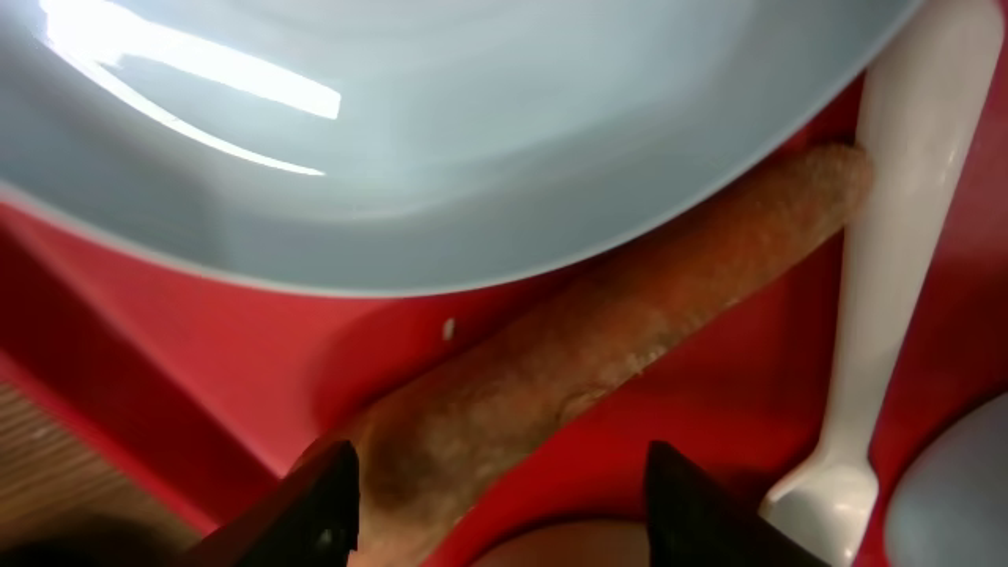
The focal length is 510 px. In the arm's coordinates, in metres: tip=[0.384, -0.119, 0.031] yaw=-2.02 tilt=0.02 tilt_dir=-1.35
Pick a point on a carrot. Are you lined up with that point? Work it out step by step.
Carrot: at (443, 435)
Where the gripper would land: (500, 426)
Offset right in the image ≈ -0.011 m
Offset up in the image ≈ -0.002 m
Image right, in the arm's axes = (cos(yaw), sin(yaw)) = (cos(-2.02), sin(-2.02)) = (-0.434, -0.901)
Image up, in the arm's axes = (-sin(yaw), cos(yaw)) = (0.901, -0.434)
Move = offset right * image right + offset up * image up = -0.011 * (-0.434, -0.901) + (-0.002) * (0.901, -0.434) = (0.003, 0.011) m
Goal = tip + move = (0.384, -0.119) + (0.003, 0.011) = (0.387, -0.108) m
Distance to move = sqrt(0.003^2 + 0.011^2) = 0.011 m
Lined up (within 0.02 m)? 0.011 < 0.02, so yes
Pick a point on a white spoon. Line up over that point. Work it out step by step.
White spoon: at (933, 71)
Where the gripper would land: (500, 426)
Offset right in the image ≈ 0.083 m
Offset up in the image ≈ 0.068 m
Image right, in the arm's axes = (cos(yaw), sin(yaw)) = (cos(-2.02), sin(-2.02)) = (-0.434, -0.901)
Image up, in the arm's axes = (-sin(yaw), cos(yaw)) = (0.901, -0.434)
Move = offset right * image right + offset up * image up = 0.083 * (-0.434, -0.901) + 0.068 * (0.901, -0.434) = (0.025, -0.104) m
Goal = tip + move = (0.384, -0.119) + (0.025, -0.104) = (0.409, -0.223) m
Distance to move = sqrt(0.025^2 + (-0.104)^2) = 0.107 m
Lined up already (within 0.02 m)? 0.107 >= 0.02, so no
